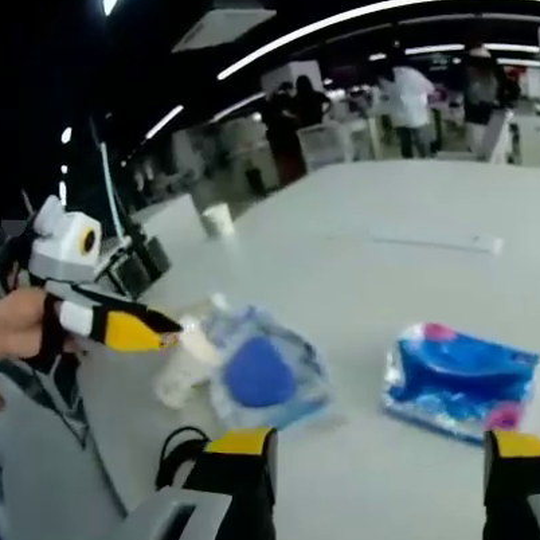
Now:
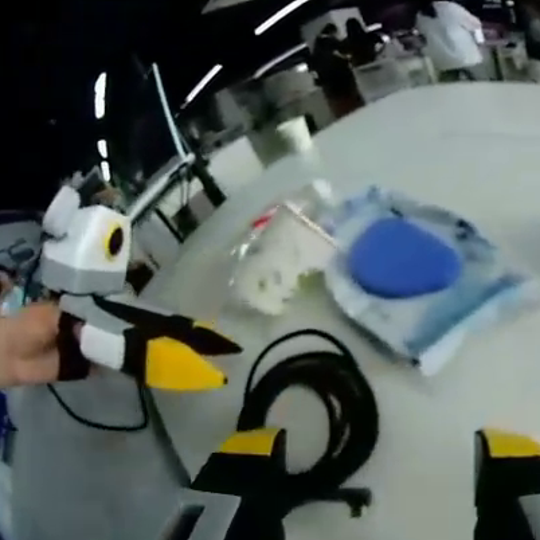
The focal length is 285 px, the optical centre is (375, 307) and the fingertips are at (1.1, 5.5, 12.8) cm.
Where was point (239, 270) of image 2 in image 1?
[156, 375]
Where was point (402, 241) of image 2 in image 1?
[262, 359]
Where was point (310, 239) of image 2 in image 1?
[204, 352]
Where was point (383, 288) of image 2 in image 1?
[242, 399]
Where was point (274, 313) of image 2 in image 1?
[177, 408]
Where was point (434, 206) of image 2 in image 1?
[291, 331]
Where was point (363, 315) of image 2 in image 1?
[227, 418]
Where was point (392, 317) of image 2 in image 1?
[242, 424]
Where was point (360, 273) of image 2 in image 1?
[231, 384]
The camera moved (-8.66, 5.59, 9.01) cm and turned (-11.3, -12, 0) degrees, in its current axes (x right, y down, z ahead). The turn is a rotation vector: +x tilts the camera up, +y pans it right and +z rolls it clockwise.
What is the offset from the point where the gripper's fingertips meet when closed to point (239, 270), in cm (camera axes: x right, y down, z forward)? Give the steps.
Match in image 1: (156, 375)
Lens distortion: too large to triangulate
Depth by eye ≈ 21.7 cm
Right of the camera ≈ -11.4 cm
Down from the camera ≈ -3.1 cm
From the fingertips = (right, down, depth) - fingertips = (-11.4, -3.1, 21.7) - (1.1, 5.5, 12.8) = (-12.5, -8.6, 8.9) cm
Between the fingers? no
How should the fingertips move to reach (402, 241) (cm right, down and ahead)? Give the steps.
Match in image 1: (262, 359)
Lens distortion: too large to triangulate
Depth by eye ≈ 24.1 cm
Right of the camera = (x - centre x) * depth / focal length = (402 - 375) * 24.1 / 285 = 2.3 cm
Down from the camera = (y - centre y) * depth / focal length = (241 - 307) * 24.1 / 285 = -5.6 cm
From the fingertips = (right, down, depth) - fingertips = (2.3, -5.6, 24.1) - (1.1, 5.5, 12.8) = (1.2, -11.1, 11.3) cm
Between the fingers? no
